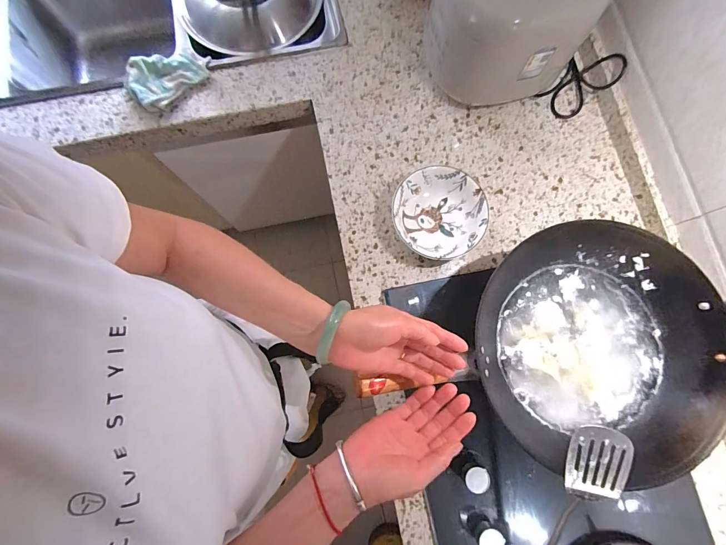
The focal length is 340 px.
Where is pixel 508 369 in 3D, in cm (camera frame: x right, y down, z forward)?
(21.9, 14.6, 51.4)

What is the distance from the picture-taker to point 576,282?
1.775ft

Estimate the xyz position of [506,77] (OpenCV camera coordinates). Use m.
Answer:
(0.258, -0.349, 0.613)

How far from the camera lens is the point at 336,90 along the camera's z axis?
70.8cm

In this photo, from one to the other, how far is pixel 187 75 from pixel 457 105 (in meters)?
0.553

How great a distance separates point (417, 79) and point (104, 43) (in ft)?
2.780

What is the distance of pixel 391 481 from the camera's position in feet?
1.061

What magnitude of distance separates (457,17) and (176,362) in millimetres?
688

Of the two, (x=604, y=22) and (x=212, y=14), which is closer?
(x=604, y=22)

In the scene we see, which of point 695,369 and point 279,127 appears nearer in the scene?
point 695,369

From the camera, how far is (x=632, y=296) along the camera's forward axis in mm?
538

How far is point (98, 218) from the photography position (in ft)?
0.818

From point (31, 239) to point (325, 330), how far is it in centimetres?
21.8

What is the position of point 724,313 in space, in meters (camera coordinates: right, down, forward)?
(0.501, 0.057, 0.474)

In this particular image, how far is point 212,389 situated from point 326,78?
0.670m

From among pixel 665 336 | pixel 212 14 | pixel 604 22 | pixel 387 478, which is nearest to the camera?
pixel 387 478

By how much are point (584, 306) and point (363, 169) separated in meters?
0.454

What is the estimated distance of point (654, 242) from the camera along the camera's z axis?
0.492 m

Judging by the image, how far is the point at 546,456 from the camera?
44.9 cm

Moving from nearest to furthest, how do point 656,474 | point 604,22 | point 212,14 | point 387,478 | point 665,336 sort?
1. point 387,478
2. point 656,474
3. point 665,336
4. point 604,22
5. point 212,14

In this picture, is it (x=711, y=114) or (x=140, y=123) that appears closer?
(x=711, y=114)

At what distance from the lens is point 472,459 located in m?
0.572

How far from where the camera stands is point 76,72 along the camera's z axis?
2.933 ft
